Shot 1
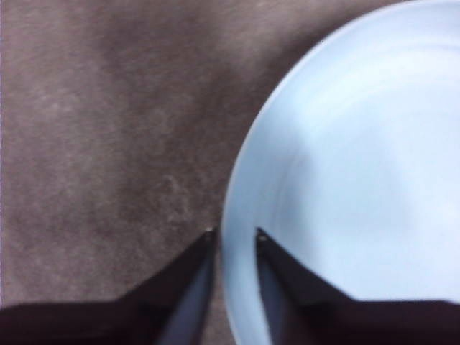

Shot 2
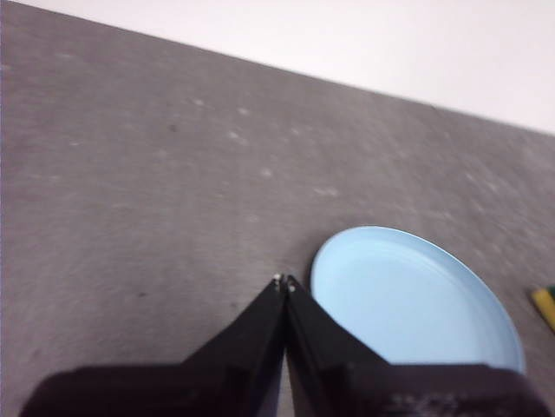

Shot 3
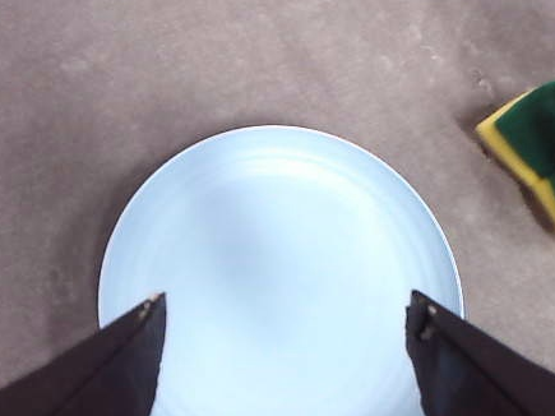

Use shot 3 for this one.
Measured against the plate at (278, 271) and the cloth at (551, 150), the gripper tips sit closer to the plate.
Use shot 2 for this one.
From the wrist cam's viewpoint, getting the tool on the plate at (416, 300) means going down.
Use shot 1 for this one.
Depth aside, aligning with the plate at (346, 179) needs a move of 5.4 centimetres right and 1.3 centimetres up.
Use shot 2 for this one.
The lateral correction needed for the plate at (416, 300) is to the right.
